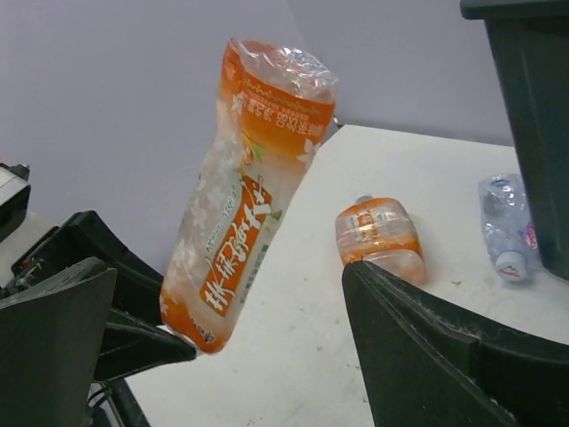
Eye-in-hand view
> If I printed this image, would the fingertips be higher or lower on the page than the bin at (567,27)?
The fingertips are lower in the image.
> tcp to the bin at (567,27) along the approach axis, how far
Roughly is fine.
The bin at (567,27) is 8 in ahead.
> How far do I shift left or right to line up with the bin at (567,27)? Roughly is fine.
Looks like 9 in right.
